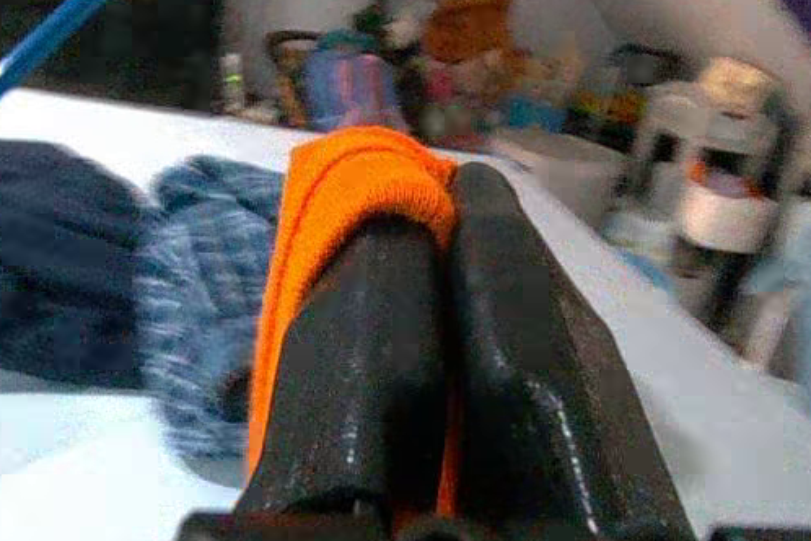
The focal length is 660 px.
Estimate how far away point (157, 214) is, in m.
0.382
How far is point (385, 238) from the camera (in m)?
0.071
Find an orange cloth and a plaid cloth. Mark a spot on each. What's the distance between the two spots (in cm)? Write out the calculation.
Orange cloth: pixel (357, 175), depth ≈ 7.8 cm
Plaid cloth: pixel (206, 253), depth ≈ 33.7 cm
Offset across the image ≈ 8.7 cm
Depth offset = 33.7 − 7.8 = 25.9 cm
Straight-line distance = √(offset across the image² + depth offset²) = √(8.7² + 25.9²) = 27.3 cm
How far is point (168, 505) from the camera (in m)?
0.279
